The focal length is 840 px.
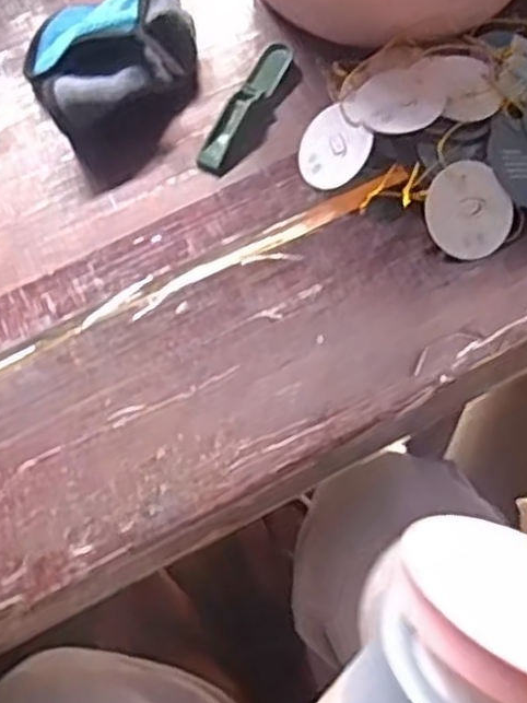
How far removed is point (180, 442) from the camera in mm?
444

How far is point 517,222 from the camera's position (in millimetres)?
475

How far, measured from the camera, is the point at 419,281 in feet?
1.544

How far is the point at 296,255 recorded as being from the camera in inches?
19.04

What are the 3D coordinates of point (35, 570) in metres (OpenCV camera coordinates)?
(-0.112, 0.107, 0.426)

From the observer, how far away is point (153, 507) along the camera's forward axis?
0.431 meters

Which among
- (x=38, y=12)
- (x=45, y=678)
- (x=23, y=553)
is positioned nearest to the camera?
(x=23, y=553)

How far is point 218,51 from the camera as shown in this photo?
548mm

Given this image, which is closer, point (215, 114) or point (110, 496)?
point (110, 496)

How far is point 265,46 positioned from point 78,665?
39.5cm

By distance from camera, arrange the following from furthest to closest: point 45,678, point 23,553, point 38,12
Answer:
point 38,12, point 45,678, point 23,553

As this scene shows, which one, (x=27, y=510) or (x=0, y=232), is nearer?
(x=27, y=510)

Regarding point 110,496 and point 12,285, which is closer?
point 110,496

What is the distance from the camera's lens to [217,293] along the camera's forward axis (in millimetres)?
476

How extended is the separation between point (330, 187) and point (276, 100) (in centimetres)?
7.4

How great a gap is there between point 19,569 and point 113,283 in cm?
16.1

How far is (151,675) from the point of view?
0.525 m

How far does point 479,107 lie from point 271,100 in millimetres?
128

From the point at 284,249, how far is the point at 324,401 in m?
0.095

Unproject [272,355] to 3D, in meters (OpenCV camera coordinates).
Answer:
(0.005, 0.002, 0.459)

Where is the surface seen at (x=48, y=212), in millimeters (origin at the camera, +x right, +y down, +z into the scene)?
(-132, -86, 509)

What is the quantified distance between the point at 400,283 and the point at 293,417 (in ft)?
0.321

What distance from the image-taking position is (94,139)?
0.526 metres
